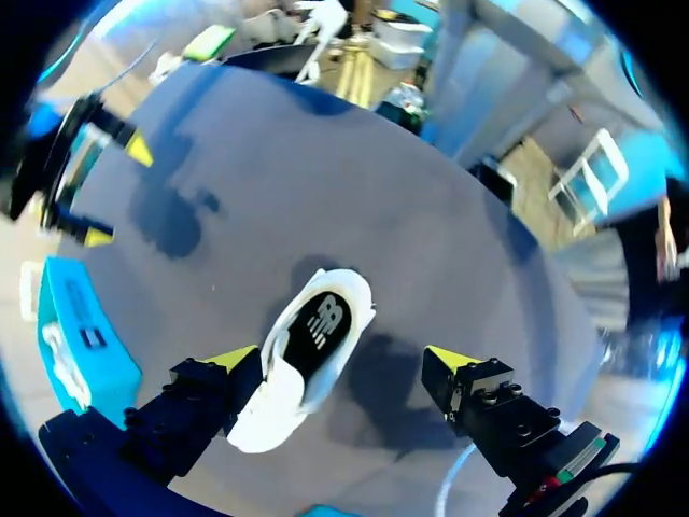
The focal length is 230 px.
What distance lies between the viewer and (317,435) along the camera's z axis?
0.26 meters

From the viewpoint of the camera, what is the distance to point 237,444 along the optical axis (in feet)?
0.67

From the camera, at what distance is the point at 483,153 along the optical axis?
0.57m

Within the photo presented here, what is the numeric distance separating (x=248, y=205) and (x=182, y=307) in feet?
0.62

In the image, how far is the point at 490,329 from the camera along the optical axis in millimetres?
296

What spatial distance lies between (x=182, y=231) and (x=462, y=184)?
0.47 m

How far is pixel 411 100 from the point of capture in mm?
816

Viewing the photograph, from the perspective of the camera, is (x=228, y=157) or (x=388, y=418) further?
(x=228, y=157)

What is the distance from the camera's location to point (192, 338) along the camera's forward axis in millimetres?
279

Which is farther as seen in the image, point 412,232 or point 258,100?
point 258,100

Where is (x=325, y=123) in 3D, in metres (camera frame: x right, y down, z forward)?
(-0.029, -0.243, 0.340)

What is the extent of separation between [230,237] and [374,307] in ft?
0.74

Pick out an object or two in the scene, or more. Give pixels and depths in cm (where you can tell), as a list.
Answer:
- dark insole [324, 323]: 24.9 cm
- shoe [308, 355]

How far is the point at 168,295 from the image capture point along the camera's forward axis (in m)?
0.29

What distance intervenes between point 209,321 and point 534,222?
5.941 feet

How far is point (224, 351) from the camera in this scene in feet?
0.92

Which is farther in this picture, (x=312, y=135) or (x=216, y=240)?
(x=312, y=135)

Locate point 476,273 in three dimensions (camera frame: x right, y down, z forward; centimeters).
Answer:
(20.6, 1.4, 30.8)
